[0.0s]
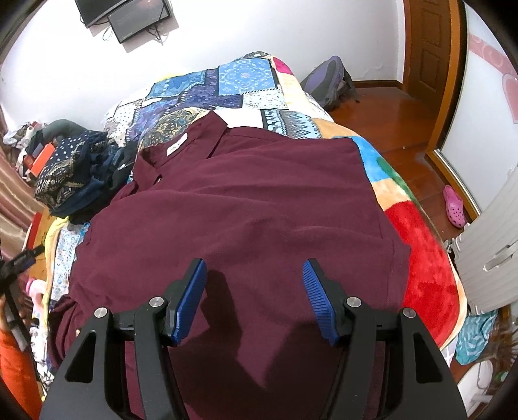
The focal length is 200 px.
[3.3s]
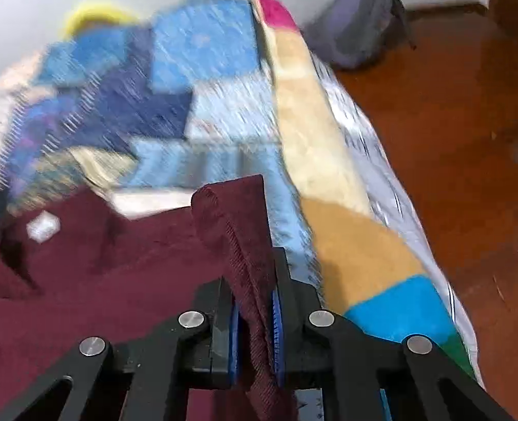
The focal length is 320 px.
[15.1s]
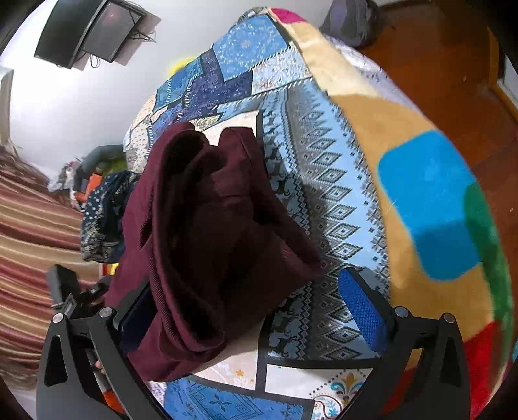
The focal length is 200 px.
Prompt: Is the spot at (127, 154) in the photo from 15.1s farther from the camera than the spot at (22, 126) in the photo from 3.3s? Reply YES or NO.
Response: YES

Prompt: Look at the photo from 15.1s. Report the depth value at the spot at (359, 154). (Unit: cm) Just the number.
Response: 13.6

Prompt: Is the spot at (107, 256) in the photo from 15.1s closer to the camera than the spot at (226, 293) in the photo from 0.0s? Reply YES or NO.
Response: NO

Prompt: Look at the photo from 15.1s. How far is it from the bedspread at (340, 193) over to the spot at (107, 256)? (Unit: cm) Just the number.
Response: 57.9

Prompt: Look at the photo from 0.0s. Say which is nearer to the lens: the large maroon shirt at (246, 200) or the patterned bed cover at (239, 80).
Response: large maroon shirt

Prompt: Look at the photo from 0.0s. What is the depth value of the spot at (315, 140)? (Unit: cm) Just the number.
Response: 21.8

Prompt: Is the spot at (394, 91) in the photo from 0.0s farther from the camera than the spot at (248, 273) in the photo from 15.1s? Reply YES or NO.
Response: YES

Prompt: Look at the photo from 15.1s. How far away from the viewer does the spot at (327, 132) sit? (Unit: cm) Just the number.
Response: 15.3

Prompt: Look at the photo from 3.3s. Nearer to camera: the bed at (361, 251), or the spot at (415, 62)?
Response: bed at (361, 251)

